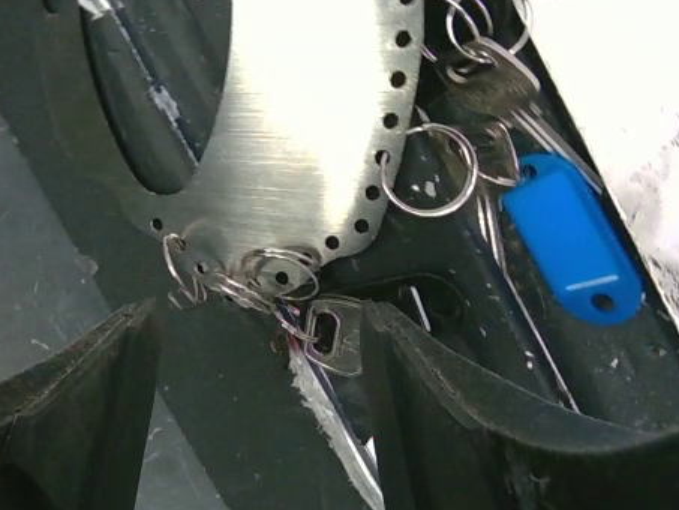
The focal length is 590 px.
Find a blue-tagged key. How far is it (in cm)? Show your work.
Position in the image: (553, 209)
Edge pixels: (525, 158), (618, 322)
Span in pixels = √((618 − 525)² + (322 − 158)²) = 189 px
Real span ≈ 4.6 cm
Depth = focal length × real span / span in pixels = 590 × 4.6 / 189 = 14.4 cm
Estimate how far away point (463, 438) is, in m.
0.066
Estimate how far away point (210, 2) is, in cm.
16.1
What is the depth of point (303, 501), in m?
0.197
